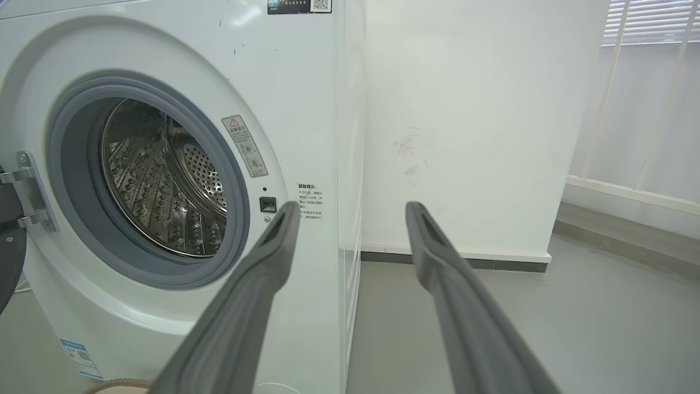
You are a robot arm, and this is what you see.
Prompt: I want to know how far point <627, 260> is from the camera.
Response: Somewhere near 105.6 cm.

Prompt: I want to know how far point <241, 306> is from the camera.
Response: Somewhere near 6.8 cm.

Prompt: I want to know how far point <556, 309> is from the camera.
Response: Somewhere near 82.4 cm.

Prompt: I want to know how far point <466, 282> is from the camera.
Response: Somewhere near 7.4 cm.

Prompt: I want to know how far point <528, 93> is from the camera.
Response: Somewhere near 81.9 cm.

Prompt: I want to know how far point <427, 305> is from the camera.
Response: Somewhere near 85.3 cm.

